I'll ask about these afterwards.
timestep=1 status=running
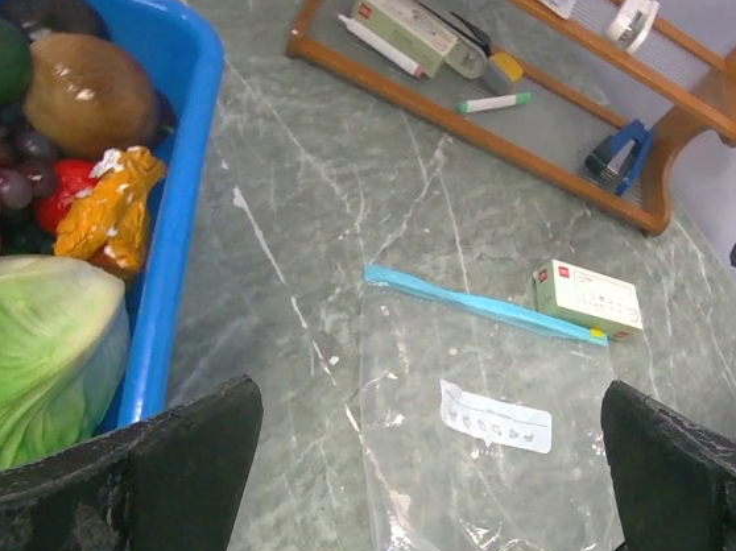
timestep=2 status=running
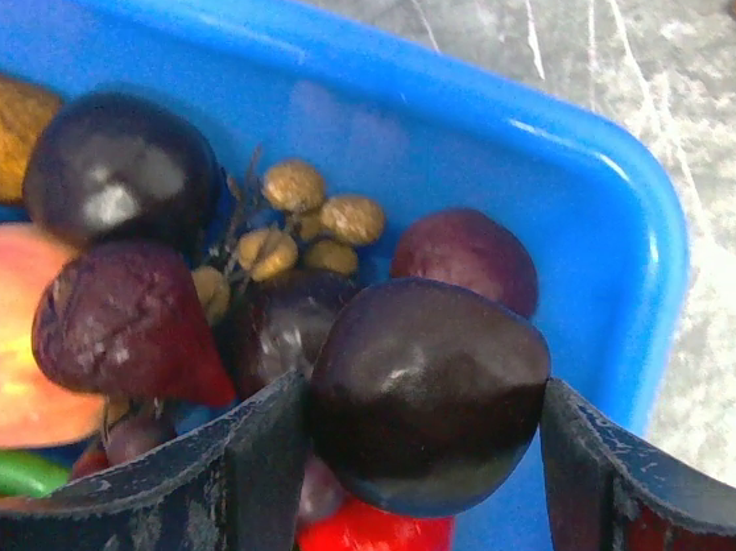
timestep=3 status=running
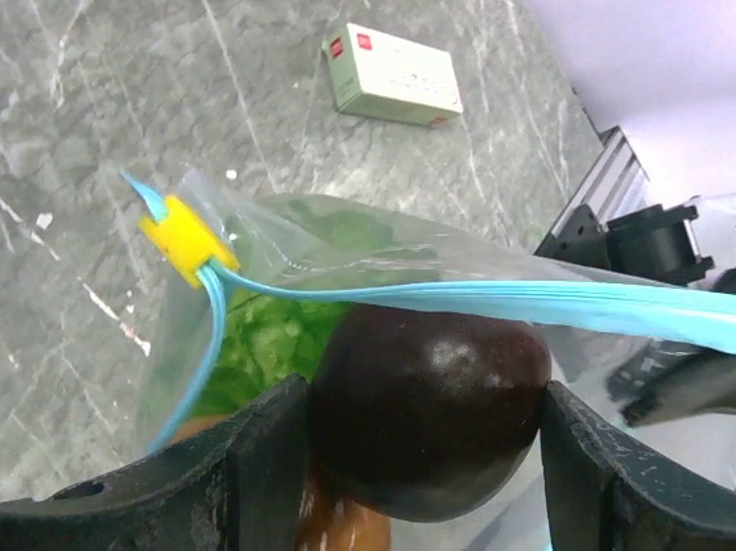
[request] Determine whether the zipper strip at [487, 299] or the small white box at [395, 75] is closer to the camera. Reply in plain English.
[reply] The zipper strip, by the look of it.
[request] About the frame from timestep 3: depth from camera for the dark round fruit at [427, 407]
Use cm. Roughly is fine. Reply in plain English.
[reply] It's roughly 12 cm from the lens.
